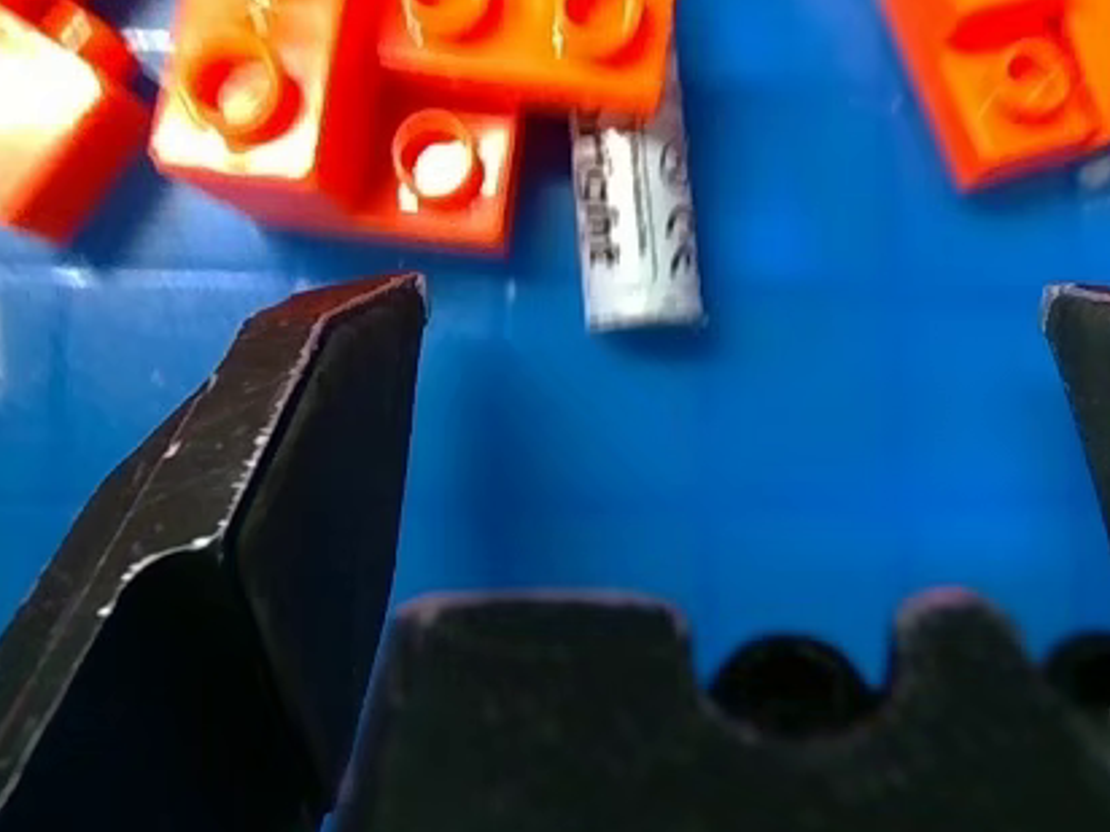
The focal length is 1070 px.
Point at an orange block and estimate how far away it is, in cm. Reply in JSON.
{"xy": [524, 14], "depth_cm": 10.9}
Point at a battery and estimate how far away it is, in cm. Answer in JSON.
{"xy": [637, 222], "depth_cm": 11.4}
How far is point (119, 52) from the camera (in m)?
0.112
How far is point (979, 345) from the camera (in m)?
0.131
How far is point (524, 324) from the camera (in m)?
0.122
